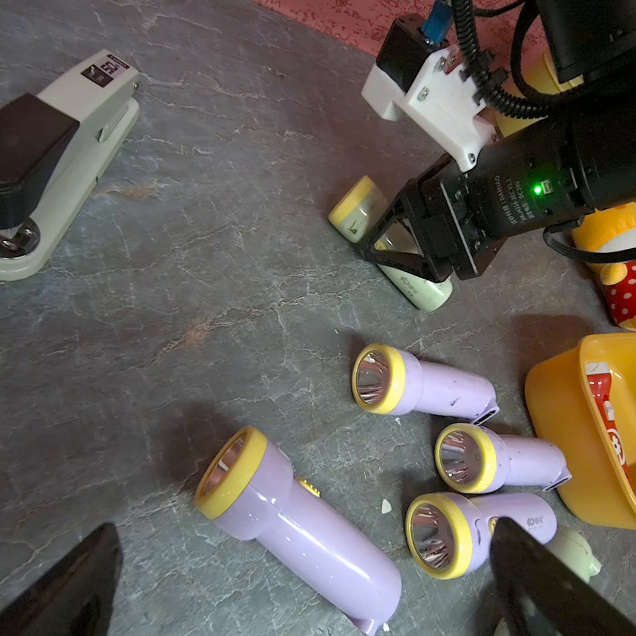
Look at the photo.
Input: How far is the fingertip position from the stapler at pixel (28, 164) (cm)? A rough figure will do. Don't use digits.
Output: Eighteen centimetres.
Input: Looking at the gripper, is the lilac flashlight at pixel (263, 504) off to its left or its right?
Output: Left.
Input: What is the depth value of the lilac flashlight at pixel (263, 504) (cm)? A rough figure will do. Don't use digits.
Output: Eighteen centimetres.
